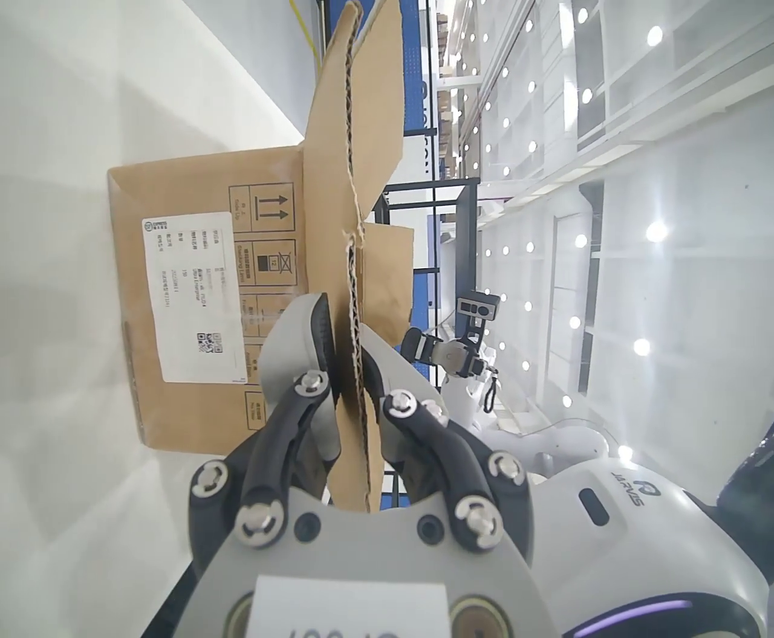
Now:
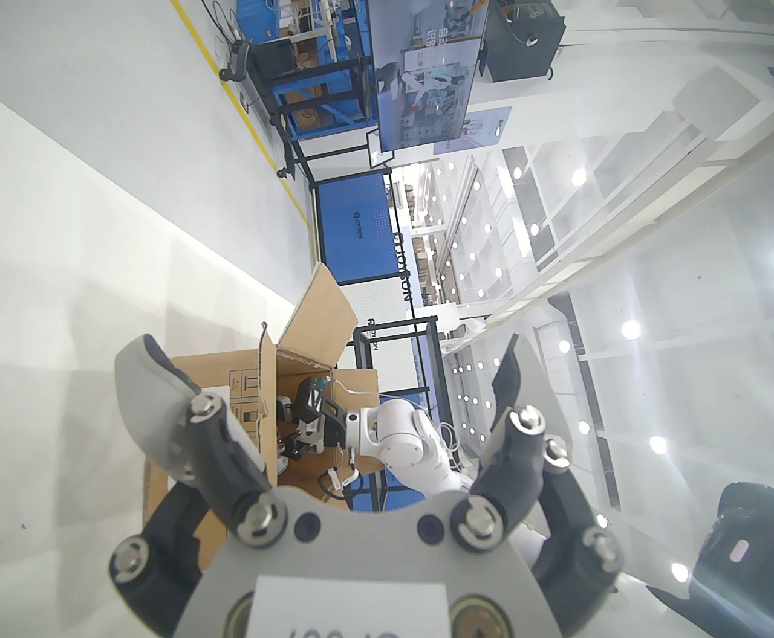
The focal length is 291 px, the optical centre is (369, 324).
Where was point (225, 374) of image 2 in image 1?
[223, 193]
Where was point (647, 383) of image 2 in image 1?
[653, 289]
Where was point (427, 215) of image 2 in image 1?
[460, 60]
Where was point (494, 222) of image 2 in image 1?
[541, 80]
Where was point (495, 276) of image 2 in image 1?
[527, 151]
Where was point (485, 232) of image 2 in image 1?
[528, 92]
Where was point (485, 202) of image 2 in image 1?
[535, 50]
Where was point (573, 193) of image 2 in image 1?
[643, 55]
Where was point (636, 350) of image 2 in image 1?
[654, 253]
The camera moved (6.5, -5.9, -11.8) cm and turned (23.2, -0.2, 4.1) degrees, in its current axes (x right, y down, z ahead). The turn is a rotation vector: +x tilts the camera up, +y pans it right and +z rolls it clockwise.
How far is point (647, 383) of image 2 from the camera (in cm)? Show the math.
Same point in image 1: (653, 289)
Lens distortion: too large to triangulate
Depth ≈ 405.3 cm
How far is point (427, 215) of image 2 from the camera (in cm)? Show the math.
Same point in image 1: (460, 60)
Lens distortion: too large to triangulate
Depth ≈ 600.6 cm
